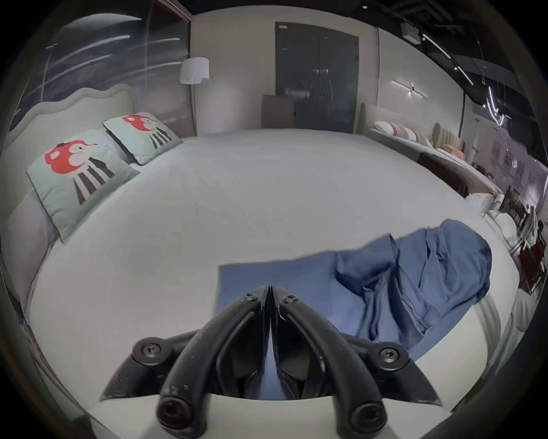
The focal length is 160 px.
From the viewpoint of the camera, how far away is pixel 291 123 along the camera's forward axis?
5.388 ft

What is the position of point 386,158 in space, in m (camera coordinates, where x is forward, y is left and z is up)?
(0.613, -0.525, 0.284)

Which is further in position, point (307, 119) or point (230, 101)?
point (307, 119)

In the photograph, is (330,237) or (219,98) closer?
(330,237)

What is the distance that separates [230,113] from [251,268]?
270.0cm

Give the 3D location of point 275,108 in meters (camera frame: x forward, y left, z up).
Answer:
(1.566, -0.016, 1.254)

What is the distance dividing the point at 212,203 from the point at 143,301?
214mm

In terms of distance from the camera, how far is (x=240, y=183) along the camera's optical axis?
369 millimetres

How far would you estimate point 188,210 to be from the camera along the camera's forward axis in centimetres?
28.8

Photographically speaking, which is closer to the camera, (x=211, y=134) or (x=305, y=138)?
(x=305, y=138)

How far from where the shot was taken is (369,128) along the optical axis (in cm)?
223.4

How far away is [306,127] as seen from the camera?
2.472m

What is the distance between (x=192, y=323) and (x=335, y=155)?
2.089 ft

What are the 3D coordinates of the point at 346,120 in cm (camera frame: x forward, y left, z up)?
(241.1, -130.4, 178.5)

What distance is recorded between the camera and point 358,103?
2175 millimetres

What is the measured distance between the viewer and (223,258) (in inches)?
7.89

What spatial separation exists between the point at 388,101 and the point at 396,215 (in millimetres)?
3474

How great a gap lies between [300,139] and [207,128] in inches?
84.43

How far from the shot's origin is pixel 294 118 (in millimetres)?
1614

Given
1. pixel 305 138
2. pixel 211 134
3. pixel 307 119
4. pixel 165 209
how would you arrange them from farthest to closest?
pixel 307 119
pixel 211 134
pixel 305 138
pixel 165 209

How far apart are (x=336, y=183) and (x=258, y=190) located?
0.188m

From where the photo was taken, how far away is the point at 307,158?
0.521 m

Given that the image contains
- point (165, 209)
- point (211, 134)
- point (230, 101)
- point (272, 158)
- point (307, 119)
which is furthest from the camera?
point (307, 119)
